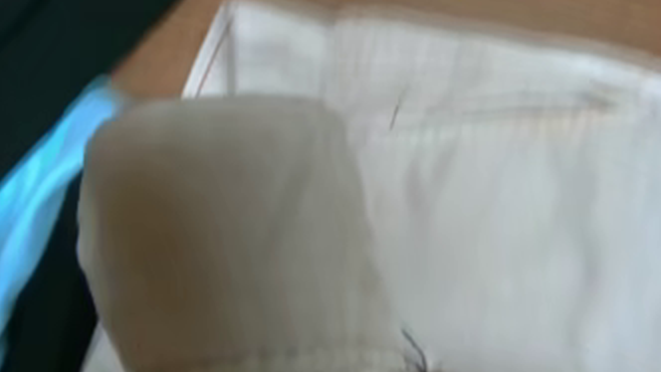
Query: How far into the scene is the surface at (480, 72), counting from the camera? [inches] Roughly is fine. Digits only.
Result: 13
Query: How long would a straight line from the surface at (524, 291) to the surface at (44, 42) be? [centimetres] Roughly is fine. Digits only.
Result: 25
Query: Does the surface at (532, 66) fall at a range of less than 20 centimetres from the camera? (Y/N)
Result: N
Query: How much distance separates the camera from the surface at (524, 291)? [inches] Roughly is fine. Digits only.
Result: 12
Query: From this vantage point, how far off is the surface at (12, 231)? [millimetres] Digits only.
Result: 273
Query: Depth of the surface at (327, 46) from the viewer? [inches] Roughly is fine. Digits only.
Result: 12
